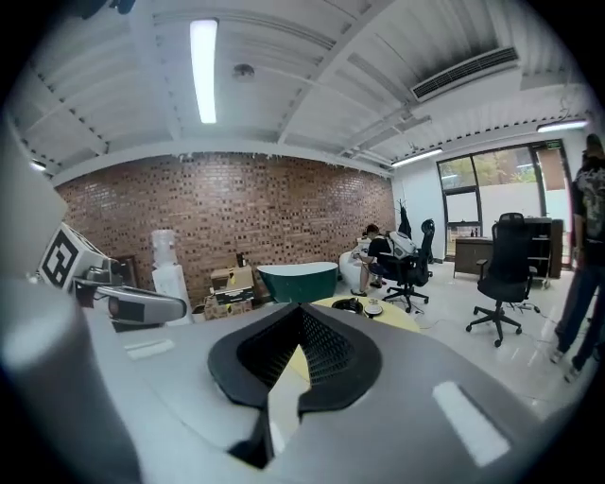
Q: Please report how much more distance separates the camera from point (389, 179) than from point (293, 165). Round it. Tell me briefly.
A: Around 5 feet deeper.
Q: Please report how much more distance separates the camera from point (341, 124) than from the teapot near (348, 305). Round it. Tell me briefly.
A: Around 6 feet deeper.
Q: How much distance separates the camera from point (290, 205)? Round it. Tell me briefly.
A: Estimated at 8 feet.
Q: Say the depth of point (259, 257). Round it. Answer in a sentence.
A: The camera is 7 feet from point (259, 257).
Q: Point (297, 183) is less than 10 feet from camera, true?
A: Yes.
